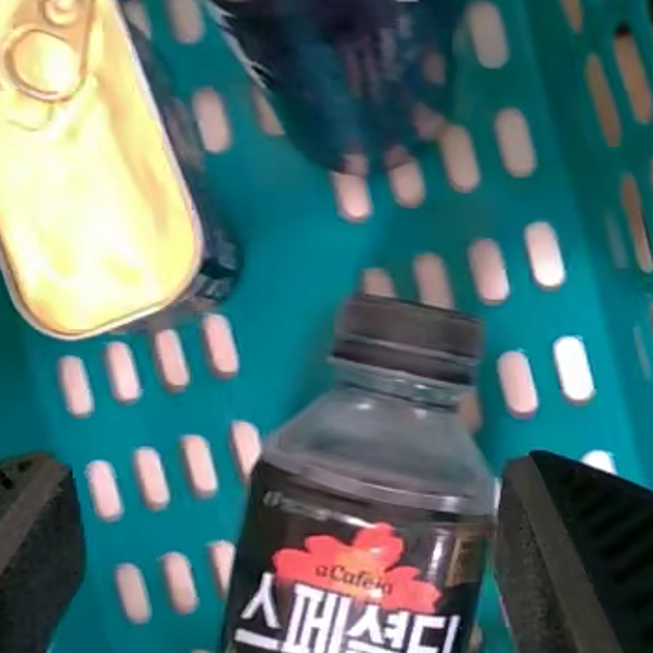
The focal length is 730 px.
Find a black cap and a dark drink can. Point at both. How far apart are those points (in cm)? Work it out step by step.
Black cap: pixel (400, 335), depth ≈ 18.4 cm
Dark drink can: pixel (346, 51), depth ≈ 13.7 cm
Difference in the image plane ≈ 5.1 cm
Depth difference = 18.4 − 13.7 = 4.7 cm
Straight-line distance = √(difference in the image plane² + depth difference²) = √(5.1² + 4.7²) = 6.9 cm
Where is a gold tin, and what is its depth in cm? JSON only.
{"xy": [56, 119], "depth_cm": 19.4}
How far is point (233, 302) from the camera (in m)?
0.24
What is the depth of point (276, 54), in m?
0.14
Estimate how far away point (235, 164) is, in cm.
23.8
